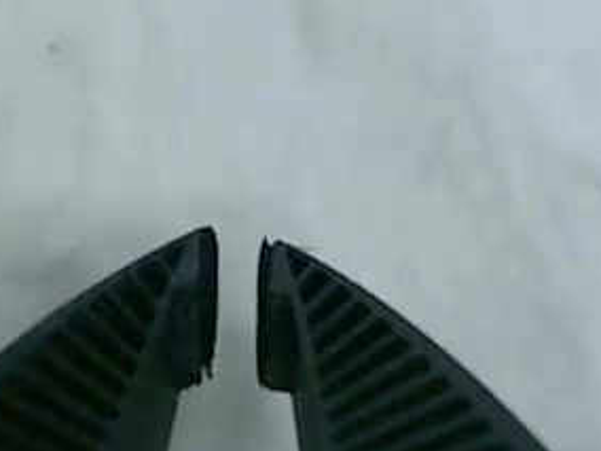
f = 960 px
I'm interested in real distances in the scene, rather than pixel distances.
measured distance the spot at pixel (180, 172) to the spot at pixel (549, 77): 7.1 cm
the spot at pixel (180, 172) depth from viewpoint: 17.5 cm
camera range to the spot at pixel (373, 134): 17.8 cm
